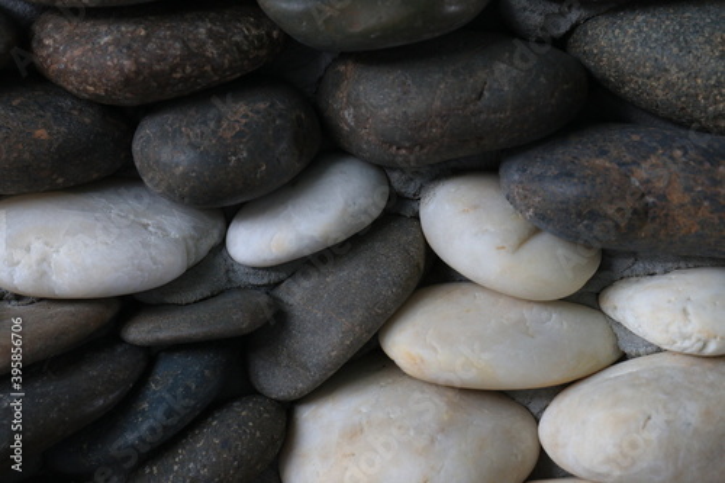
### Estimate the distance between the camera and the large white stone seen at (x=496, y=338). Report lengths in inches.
13.9 inches

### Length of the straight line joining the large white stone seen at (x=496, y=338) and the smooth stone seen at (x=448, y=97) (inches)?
3.1 inches

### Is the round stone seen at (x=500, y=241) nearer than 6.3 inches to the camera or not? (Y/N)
N

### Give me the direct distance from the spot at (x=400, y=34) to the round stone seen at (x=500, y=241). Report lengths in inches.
2.8 inches

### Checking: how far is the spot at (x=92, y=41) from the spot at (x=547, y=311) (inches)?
6.5 inches

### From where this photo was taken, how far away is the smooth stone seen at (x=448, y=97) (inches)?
13.2 inches

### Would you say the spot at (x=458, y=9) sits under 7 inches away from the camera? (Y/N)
N

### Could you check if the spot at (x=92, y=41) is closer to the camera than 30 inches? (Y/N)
Y

